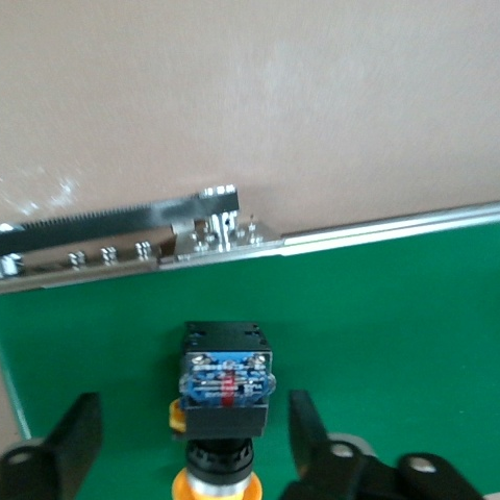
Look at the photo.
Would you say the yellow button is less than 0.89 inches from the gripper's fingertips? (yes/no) Yes.
